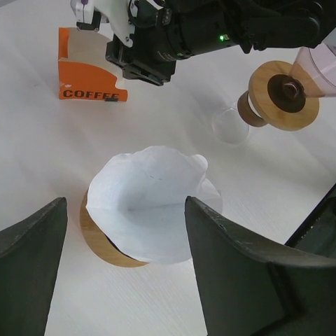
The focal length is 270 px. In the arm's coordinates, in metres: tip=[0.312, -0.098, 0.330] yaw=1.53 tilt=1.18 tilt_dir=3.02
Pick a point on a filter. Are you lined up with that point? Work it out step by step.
Filter: at (147, 199)
Spot straight below the gripper: (108, 221)
Offset right in the picture ≈ 0.043 m
Offset up in the picture ≈ 0.026 m
Picture right, in the arm's axes = (cos(yaw), sin(yaw)) = (cos(1.53), sin(1.53)) = (0.041, 0.999)
Picture up, in the arm's axes = (-sin(yaw), cos(yaw)) = (-0.999, 0.041)
Move = offset right × picture right + offset up × picture up = 0.043 × (0.041, 0.999) + 0.026 × (-0.999, 0.041) = (-0.024, 0.044) m
Goal = tip + move = (0.312, -0.098) + (-0.024, 0.044) = (0.288, -0.054) m
Distance to move = √((-0.024)² + 0.044²) = 0.050 m
Lined up (within 0.02 m)? 0.050 ≥ 0.02, so no
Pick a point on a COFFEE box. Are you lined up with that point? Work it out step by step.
COFFEE box: at (86, 76)
Spot straight below the gripper: (108, 221)
Offset right in the picture ≈ -0.024 m
Offset up in the picture ≈ 0.243 m
Picture right, in the arm's axes = (cos(yaw), sin(yaw)) = (cos(1.53), sin(1.53)) = (0.041, 0.999)
Picture up, in the arm's axes = (-sin(yaw), cos(yaw)) = (-0.999, 0.041)
Move = offset right × picture right + offset up × picture up = -0.024 × (0.041, 0.999) + 0.243 × (-0.999, 0.041) = (-0.244, -0.014) m
Goal = tip + move = (0.312, -0.098) + (-0.244, -0.014) = (0.068, -0.112) m
Distance to move = √((-0.244)² + (-0.014)²) = 0.244 m
Lined up (within 0.02 m)? 0.244 ≥ 0.02, so no
